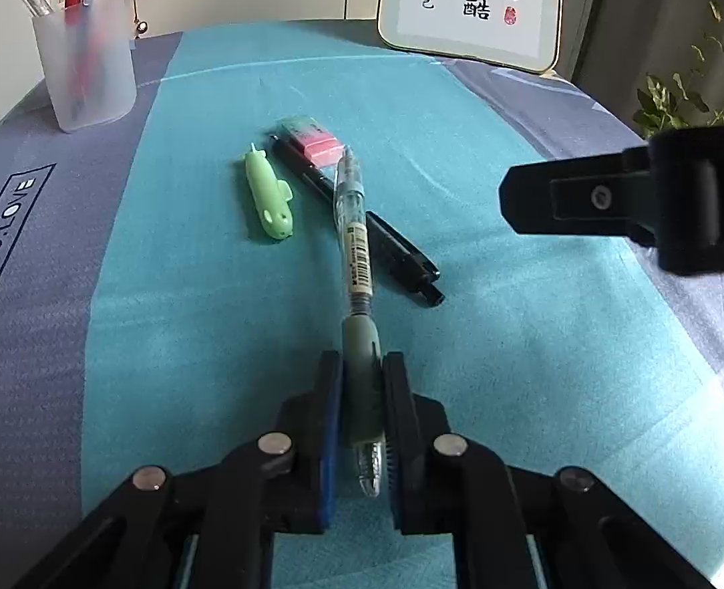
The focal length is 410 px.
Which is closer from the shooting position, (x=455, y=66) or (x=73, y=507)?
(x=73, y=507)

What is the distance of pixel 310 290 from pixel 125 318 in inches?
2.86

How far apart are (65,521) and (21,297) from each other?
0.332 feet

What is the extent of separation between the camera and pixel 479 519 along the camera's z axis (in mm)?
57

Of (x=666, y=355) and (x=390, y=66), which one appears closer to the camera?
(x=666, y=355)

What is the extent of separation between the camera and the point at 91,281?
0.14 meters

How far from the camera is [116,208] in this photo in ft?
0.58

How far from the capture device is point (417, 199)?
19.4 centimetres

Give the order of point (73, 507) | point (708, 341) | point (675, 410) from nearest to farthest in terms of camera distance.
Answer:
point (73, 507), point (675, 410), point (708, 341)

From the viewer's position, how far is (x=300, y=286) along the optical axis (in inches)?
6.05

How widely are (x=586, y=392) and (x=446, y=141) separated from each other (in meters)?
0.17

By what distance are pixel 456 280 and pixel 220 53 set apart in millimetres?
330

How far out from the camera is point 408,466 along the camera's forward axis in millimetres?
73

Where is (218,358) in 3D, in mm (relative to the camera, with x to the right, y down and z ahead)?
(-48, 22, 131)

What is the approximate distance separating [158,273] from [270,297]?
0.05 meters

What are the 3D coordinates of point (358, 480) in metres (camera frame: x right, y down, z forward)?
(-0.001, 0.053, 0.108)

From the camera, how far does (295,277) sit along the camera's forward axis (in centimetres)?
15.6

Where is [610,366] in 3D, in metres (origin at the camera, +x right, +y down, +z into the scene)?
(0.096, 0.030, 0.138)

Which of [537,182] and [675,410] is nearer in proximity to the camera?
[537,182]

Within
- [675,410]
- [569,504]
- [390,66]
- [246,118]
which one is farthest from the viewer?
[390,66]

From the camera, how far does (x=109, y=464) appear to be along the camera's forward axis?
0.10 meters

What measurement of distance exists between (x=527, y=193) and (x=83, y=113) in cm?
29.0

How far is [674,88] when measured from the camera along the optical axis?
0.39 meters
